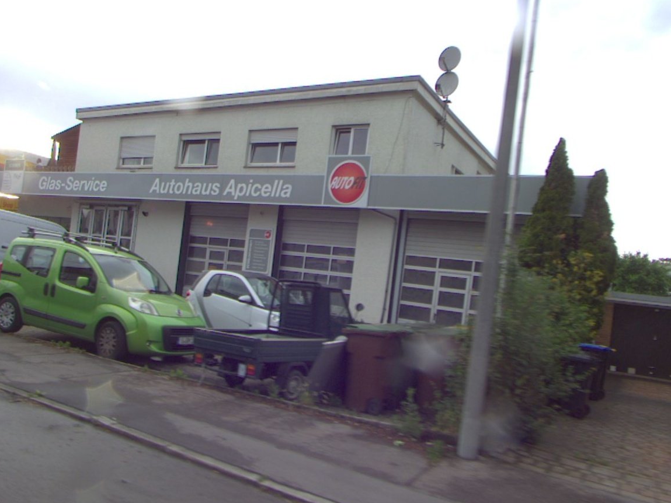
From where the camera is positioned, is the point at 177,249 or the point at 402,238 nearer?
the point at 402,238

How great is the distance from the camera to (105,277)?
29.1ft

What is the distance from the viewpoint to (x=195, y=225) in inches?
835

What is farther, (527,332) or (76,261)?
(76,261)

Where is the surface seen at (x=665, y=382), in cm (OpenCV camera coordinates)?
(976, 376, 1755)

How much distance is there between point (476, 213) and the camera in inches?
601

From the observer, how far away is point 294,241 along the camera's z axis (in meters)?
19.0

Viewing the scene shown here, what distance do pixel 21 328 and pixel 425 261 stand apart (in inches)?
424

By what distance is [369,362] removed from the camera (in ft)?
23.5

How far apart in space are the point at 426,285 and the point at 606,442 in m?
11.8

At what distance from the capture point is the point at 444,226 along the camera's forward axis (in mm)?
16526

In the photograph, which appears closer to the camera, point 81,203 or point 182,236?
point 182,236

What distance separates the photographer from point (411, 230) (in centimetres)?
1696

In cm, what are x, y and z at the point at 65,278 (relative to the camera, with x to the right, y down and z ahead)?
(-455, 43, 945)

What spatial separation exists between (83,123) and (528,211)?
19.0 metres

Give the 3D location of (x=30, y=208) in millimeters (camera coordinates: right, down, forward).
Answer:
(-14763, -2040, 27145)

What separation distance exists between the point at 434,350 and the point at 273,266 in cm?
1185

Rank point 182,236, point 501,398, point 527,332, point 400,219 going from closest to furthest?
point 501,398, point 527,332, point 400,219, point 182,236

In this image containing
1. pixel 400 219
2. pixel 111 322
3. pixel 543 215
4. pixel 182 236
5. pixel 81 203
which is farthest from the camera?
pixel 81 203

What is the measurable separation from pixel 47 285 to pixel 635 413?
34.4 ft

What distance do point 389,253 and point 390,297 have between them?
1.22 m

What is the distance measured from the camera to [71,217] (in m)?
25.5

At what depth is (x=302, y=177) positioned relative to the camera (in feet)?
58.2
